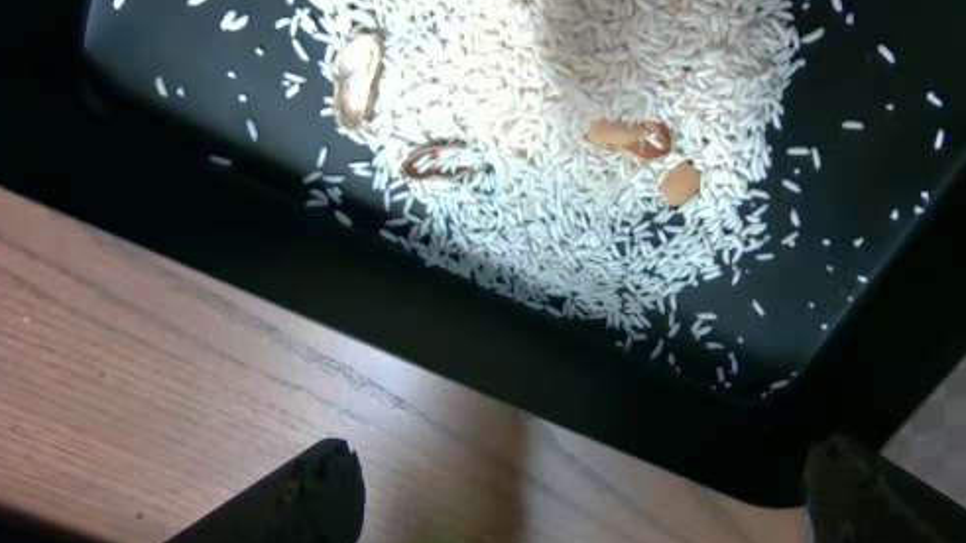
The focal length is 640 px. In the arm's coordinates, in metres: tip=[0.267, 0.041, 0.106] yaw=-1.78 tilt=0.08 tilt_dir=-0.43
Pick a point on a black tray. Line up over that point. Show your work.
Black tray: pixel (56, 128)
Going straight down, the gripper lands at: (570, 217)
Gap right in the picture: about -0.144 m
Gap up in the picture: about 0.030 m
Picture right, in the arm's axes = (cos(yaw), sin(yaw)) = (cos(-1.78), sin(-1.78)) = (-0.208, -0.978)
Picture up, in the arm's axes = (-sin(yaw), cos(yaw)) = (0.978, -0.208)
Move = gap right * picture right + gap up * picture up = -0.144 * (-0.208, -0.978) + 0.030 * (0.978, -0.208) = (0.059, 0.135) m
Target = tip + move = (0.267, 0.041) + (0.059, 0.135) = (0.326, 0.176) m
Distance to move = sqrt(0.059^2 + 0.135^2) = 0.147 m
Lined up before moving (within 0.02 m)? 0.147 >= 0.02, so no
